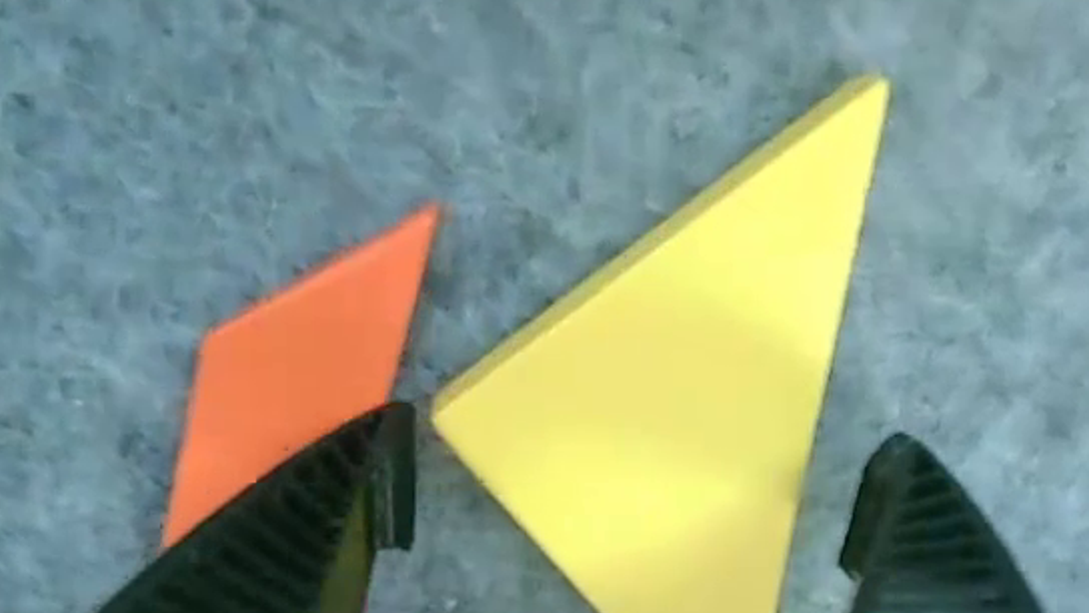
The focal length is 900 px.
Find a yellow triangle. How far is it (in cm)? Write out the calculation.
Pixel: (641, 419)
Endpoints: (504, 342), (816, 412)
Size in the image = √((816 - 504)² + (412 - 342)²) = 320 px
Physical size ≈ 4.1 cm
Distance from the camera = focal length · physical size / size in the image = 900 · 4.1 / 320 = 11.5 cm
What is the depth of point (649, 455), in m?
0.117
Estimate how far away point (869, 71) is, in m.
0.111
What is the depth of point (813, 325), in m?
0.112
